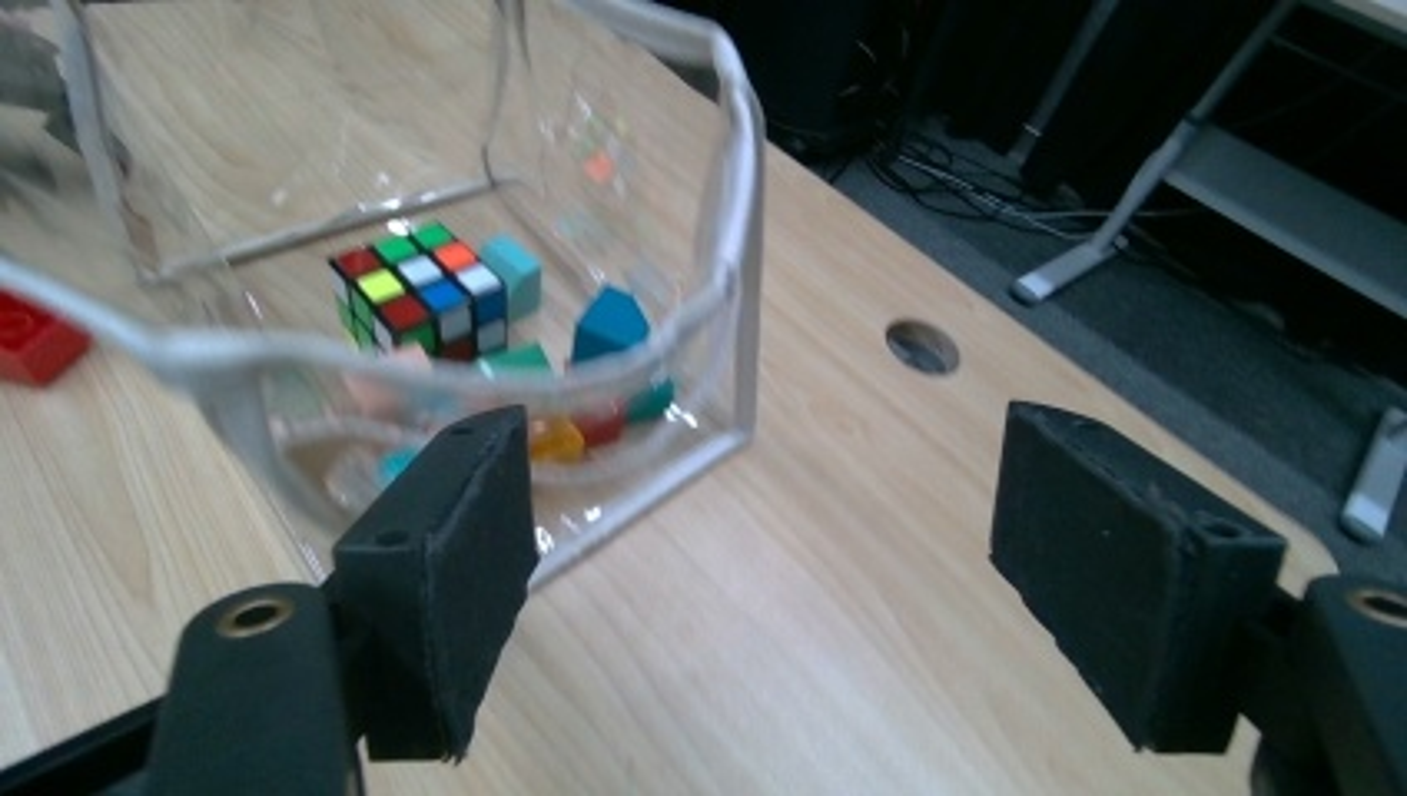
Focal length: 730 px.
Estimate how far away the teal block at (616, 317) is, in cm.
32.8
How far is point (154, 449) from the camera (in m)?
0.30
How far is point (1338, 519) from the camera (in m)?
1.40
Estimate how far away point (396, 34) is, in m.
0.57
